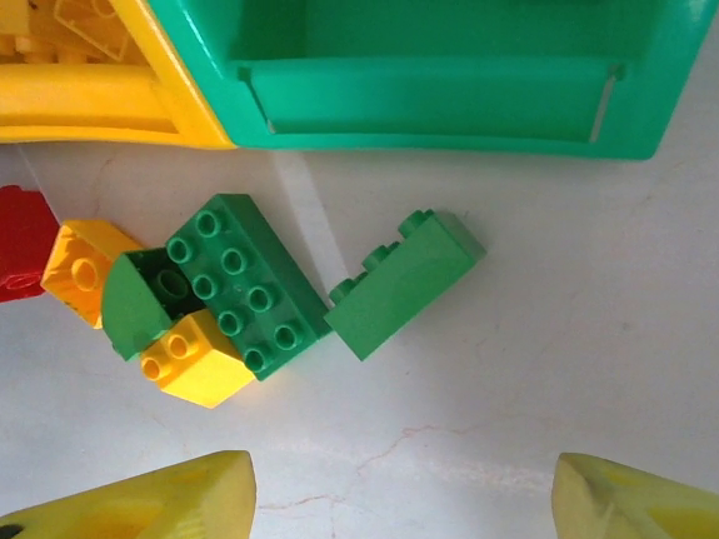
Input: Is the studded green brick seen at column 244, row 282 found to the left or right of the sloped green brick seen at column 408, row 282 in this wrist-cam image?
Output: Left
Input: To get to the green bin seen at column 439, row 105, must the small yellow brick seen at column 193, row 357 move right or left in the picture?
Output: Right
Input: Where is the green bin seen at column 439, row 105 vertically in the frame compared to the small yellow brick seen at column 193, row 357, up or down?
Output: Up
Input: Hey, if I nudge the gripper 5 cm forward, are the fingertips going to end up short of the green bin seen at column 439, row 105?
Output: Yes
